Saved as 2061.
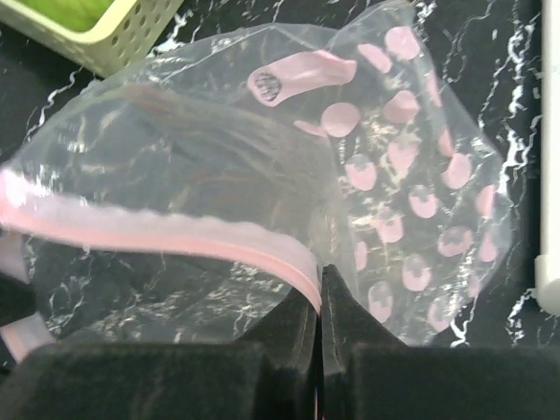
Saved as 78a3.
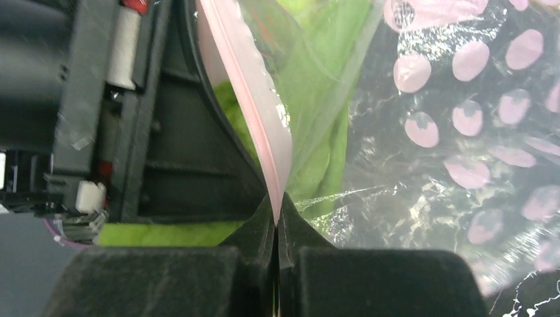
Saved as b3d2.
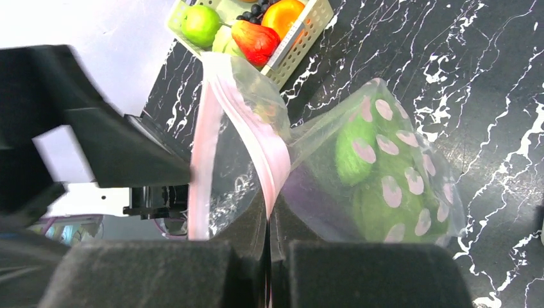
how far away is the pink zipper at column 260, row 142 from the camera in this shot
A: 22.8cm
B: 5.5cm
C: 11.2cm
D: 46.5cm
C

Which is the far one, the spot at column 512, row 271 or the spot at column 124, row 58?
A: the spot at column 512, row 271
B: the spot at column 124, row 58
B

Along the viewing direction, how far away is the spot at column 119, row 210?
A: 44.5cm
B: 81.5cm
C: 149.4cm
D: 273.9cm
A

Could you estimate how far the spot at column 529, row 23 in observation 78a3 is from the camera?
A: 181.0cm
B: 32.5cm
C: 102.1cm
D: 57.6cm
B

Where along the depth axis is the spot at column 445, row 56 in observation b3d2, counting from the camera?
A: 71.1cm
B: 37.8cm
B

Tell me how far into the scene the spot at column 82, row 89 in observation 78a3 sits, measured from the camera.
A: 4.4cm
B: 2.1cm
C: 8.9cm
C

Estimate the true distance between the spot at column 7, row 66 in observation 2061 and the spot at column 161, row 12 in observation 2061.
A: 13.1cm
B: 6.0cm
A

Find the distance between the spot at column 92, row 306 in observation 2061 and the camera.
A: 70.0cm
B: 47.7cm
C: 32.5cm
C

